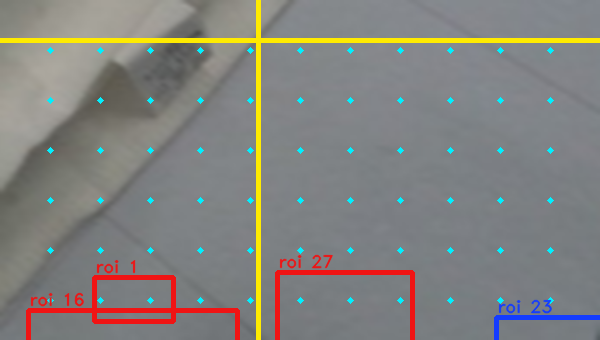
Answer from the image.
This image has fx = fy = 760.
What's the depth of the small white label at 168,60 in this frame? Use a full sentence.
The small white label at 168,60 lies at roughly 16.1 cm from the camera.

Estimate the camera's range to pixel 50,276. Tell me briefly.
By my estimate, pixel 50,276 is 15.7 cm from the camera.

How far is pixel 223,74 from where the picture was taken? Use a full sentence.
The estimated depth of pixel 223,74 from the camera is 18.2 cm.

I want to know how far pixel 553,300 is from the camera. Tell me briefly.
Pixel 553,300 has a depth from the camera of 17.3 cm.

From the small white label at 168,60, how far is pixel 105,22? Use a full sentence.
Pixel 105,22 lies at a distance from the small white label at 168,60 of about 1.6 cm.

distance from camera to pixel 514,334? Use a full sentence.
The estimated depth of pixel 514,334 from the camera is 16.9 cm.

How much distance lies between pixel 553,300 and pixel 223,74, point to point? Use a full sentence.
Measured point to point, pixel 553,300 and pixel 223,74 are 8.8 cm apart.

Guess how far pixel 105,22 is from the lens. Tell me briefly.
From the lens, pixel 105,22 is about 15.5 cm away.

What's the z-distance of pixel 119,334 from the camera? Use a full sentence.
In this image, the depth of pixel 119,334 is roughly 15.5 cm.

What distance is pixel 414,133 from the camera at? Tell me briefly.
Pixel 414,133 sits 18.4 cm from the camera.

